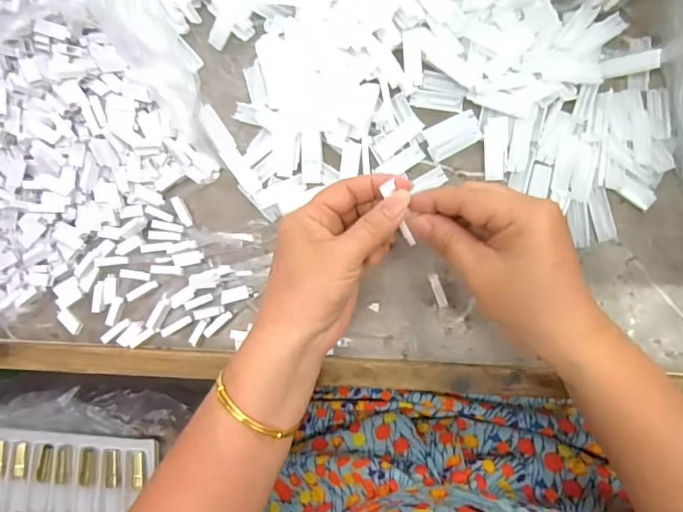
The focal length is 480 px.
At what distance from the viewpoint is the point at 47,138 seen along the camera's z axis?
372 mm

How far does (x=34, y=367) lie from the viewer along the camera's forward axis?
37.8 cm

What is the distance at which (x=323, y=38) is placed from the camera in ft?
1.19

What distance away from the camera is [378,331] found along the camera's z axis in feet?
1.23

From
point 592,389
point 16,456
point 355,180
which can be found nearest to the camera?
point 592,389

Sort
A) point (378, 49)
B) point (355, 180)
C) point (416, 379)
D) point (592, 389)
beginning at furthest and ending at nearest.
point (378, 49) → point (416, 379) → point (355, 180) → point (592, 389)

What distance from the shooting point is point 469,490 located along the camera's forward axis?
13.16 inches

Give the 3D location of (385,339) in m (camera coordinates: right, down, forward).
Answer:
(0.034, 0.065, 0.372)

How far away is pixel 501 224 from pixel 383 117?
15.7cm

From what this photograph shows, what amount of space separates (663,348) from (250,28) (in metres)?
0.41

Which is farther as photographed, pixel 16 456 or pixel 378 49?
pixel 16 456

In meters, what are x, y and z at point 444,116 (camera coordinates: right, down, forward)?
(0.082, -0.111, 0.380)

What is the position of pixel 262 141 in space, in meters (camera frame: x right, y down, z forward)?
(-0.064, -0.093, 0.387)

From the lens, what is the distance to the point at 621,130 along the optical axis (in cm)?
35.2

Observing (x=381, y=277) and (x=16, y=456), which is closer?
(x=381, y=277)

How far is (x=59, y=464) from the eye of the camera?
22.56 inches

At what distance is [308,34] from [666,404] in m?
0.34

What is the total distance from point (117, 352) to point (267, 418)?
0.528 feet

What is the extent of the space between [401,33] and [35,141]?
297 millimetres

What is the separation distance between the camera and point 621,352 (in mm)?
260

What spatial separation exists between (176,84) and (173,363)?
218mm

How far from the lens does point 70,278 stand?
399 mm
